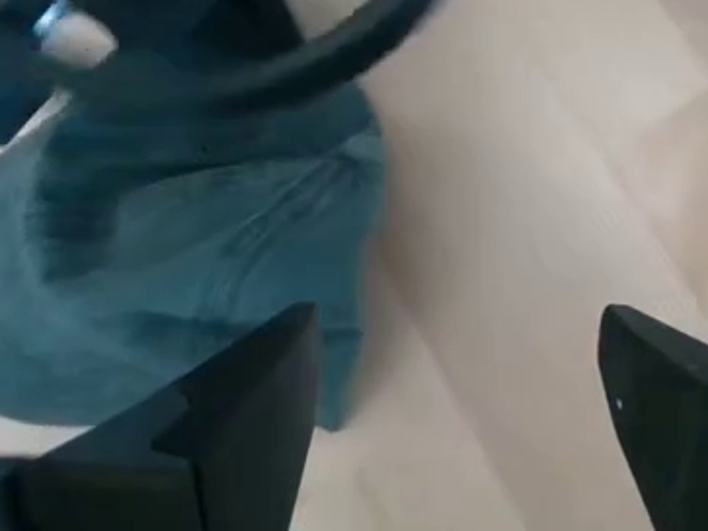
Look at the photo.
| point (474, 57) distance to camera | 243 mm |
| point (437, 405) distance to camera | 243 mm |
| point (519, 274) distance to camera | 233 mm |
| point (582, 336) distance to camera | 224 mm |
